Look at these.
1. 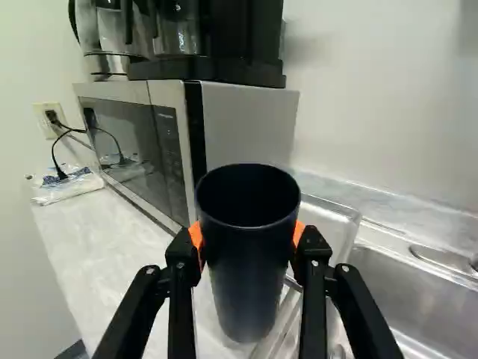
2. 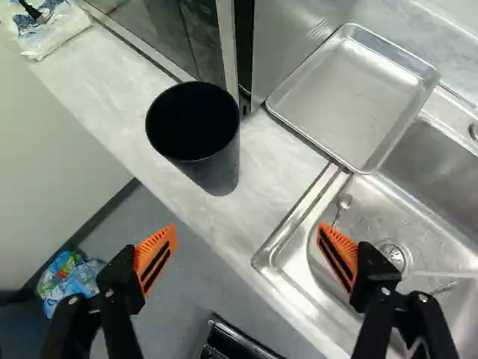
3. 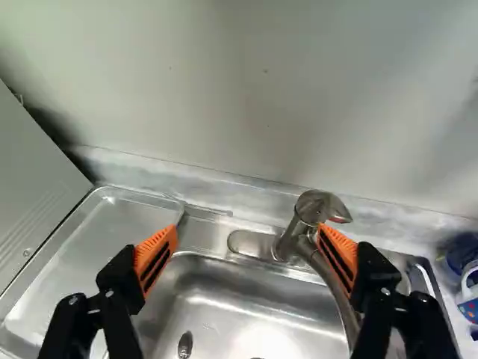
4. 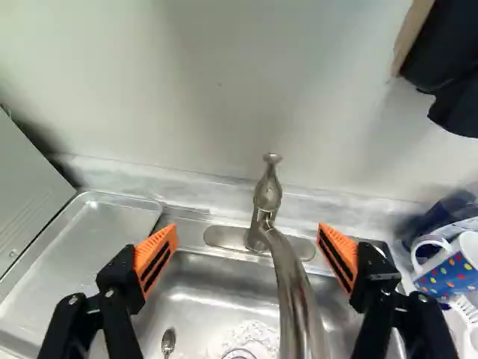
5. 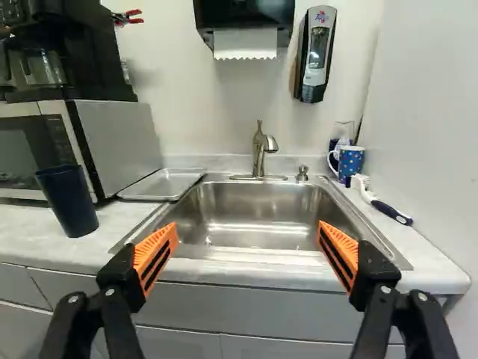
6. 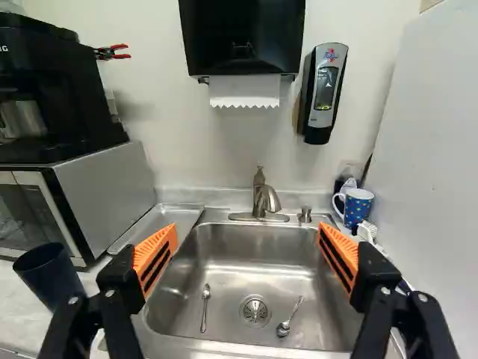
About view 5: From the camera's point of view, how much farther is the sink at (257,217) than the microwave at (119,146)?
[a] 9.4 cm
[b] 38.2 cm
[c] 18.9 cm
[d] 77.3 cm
[c]
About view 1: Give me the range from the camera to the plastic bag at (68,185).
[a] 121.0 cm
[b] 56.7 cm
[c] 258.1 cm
[b]
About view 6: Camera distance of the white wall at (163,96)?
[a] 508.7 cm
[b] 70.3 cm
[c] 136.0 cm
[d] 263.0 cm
[b]
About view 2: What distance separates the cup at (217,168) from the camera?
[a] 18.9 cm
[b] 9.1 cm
[a]
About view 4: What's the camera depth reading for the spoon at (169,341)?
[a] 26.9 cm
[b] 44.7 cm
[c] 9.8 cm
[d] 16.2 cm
[b]
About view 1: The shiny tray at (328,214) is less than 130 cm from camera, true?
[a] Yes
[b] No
[a]
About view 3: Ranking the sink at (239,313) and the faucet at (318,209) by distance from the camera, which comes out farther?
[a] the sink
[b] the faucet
[a]
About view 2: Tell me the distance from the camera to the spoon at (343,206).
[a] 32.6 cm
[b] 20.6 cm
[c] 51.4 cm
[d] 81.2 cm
[c]
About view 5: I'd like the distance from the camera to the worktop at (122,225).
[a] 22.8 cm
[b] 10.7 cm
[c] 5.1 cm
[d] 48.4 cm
[d]
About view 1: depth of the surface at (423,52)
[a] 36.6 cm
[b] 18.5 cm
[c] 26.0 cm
[a]
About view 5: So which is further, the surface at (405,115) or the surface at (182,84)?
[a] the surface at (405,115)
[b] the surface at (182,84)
[b]
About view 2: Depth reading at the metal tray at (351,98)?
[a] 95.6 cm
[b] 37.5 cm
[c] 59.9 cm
[b]
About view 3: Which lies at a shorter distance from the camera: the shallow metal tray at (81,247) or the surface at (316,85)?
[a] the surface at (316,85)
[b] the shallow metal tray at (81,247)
[a]
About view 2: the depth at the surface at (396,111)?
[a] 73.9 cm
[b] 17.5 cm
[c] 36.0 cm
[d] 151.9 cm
[c]
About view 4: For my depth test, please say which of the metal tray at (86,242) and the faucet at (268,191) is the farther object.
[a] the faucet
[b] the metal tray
[b]
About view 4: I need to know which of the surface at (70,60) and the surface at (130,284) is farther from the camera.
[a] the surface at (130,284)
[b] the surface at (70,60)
[b]
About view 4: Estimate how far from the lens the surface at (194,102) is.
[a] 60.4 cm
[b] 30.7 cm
[b]
